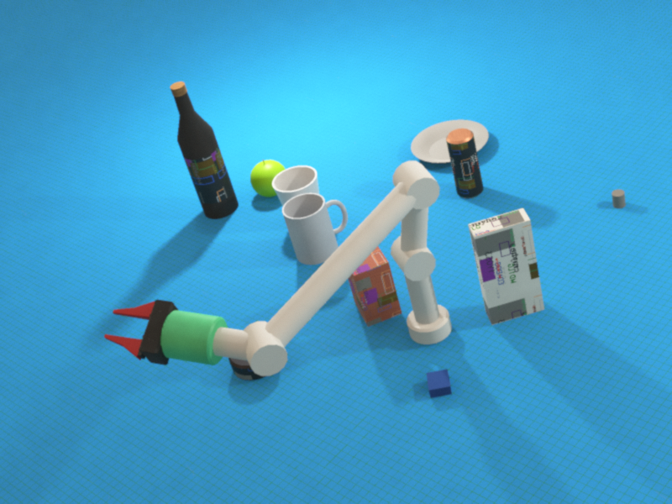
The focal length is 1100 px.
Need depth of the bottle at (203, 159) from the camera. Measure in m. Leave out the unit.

2.23

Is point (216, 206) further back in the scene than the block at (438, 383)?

yes

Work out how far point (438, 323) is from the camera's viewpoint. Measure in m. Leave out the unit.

1.83

